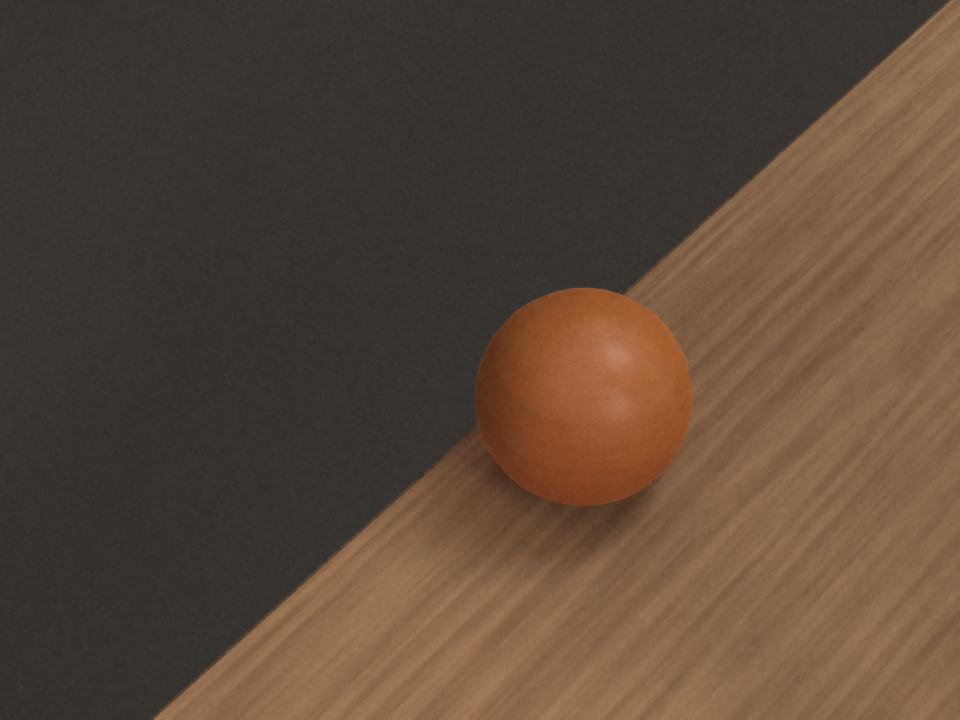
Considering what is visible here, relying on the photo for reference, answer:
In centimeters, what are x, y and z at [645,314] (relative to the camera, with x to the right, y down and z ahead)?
(5.0, -1.4, 69.9)

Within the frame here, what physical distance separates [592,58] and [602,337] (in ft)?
1.487

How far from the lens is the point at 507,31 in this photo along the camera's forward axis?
1.036m

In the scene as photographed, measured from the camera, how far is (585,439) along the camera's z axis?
0.680 m

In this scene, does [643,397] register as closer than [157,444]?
Yes

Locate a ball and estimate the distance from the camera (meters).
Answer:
(583,397), 0.678 meters

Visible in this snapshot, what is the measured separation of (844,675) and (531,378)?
12.6cm

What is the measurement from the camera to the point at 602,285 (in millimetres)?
1248

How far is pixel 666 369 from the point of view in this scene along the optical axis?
27.15 inches

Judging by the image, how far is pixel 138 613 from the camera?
101.6cm

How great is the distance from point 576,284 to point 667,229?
0.088 meters

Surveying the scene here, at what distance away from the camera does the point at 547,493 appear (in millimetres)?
699

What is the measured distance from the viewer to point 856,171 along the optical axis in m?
0.840

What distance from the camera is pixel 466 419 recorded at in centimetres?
119.1

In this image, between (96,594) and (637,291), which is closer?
(637,291)

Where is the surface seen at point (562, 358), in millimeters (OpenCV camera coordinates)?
(24, 0, 681)

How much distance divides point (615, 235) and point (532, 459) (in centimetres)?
55.4

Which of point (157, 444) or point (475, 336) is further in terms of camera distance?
point (475, 336)
